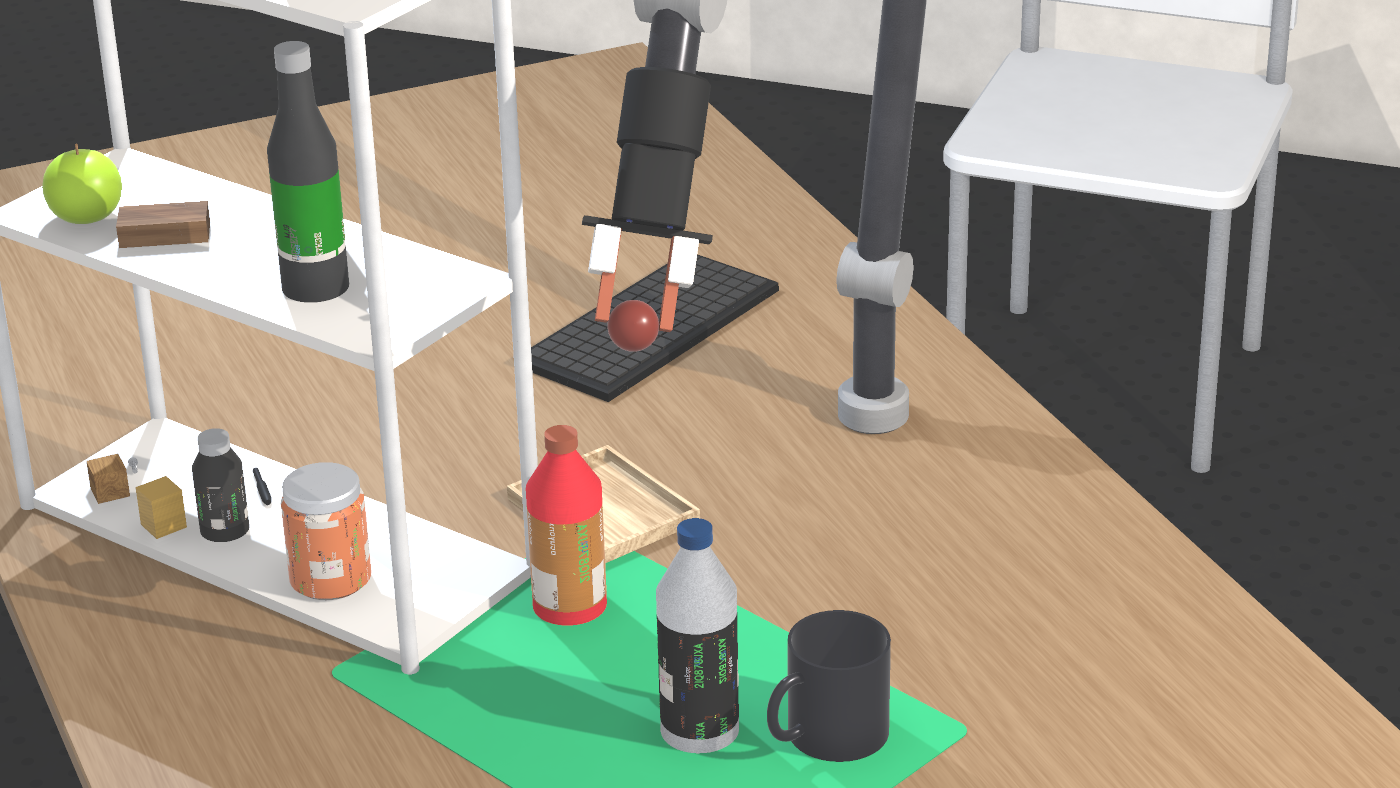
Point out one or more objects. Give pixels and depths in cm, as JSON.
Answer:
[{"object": "bottle", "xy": [219, 488], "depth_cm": 271.3}, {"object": "block", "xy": [161, 507], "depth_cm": 273.9}]

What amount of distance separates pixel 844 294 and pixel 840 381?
172 millimetres

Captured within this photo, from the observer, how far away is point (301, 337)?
246.5cm

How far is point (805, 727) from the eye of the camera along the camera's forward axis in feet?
8.03

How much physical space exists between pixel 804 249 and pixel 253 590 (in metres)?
0.88

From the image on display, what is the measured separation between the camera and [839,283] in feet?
9.35

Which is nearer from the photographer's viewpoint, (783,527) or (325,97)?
(783,527)

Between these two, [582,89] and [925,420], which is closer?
[925,420]

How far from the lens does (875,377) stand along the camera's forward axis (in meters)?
2.90

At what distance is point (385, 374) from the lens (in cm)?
241.3

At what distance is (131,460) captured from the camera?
9.388ft

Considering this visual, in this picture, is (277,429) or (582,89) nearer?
(277,429)

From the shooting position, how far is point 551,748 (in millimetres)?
2475

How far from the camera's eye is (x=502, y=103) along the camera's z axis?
2450 mm

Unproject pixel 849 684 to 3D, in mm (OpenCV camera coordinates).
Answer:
(127, 247, 2409)

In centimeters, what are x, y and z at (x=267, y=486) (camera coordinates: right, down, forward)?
(-43.1, 9.2, 282.9)

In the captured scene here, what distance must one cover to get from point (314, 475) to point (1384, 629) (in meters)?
1.77

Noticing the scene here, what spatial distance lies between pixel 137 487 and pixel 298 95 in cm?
51.7
